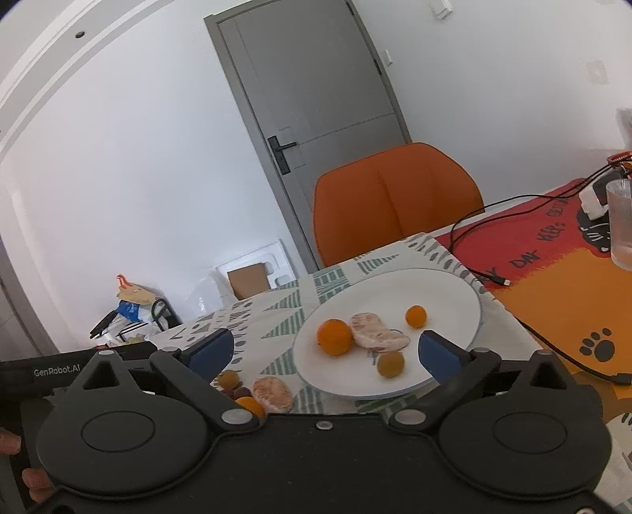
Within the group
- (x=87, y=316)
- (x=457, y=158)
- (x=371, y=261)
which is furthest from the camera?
(x=87, y=316)

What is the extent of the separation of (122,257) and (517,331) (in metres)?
2.19

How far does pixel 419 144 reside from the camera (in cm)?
79.0

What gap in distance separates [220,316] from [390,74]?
1.60 m

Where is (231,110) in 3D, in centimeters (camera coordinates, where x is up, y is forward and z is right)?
(87.7, 150.7, -54.4)

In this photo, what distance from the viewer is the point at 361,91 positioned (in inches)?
60.11

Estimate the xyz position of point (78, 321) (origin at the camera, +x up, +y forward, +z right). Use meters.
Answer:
(-0.522, 1.856, -2.128)

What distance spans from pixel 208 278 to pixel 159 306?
0.47 m

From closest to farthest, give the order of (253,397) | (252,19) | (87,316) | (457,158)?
(253,397)
(457,158)
(252,19)
(87,316)

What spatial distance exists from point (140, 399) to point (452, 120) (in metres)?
1.35

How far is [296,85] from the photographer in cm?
148.8

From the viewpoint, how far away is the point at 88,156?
1469 mm

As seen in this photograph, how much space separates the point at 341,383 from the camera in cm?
27.4

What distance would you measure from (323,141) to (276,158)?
288 mm

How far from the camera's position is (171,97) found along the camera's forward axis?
1.43 m

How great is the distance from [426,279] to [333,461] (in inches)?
12.96

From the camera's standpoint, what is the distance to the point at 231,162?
1.61 metres

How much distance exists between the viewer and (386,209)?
2.648 feet

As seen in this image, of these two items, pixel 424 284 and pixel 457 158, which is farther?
pixel 457 158

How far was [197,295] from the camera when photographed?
1652 mm

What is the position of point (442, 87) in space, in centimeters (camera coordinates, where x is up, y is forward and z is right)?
(73.6, 102.2, 49.9)

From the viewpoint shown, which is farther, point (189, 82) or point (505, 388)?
point (189, 82)

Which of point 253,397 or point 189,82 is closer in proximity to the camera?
point 253,397
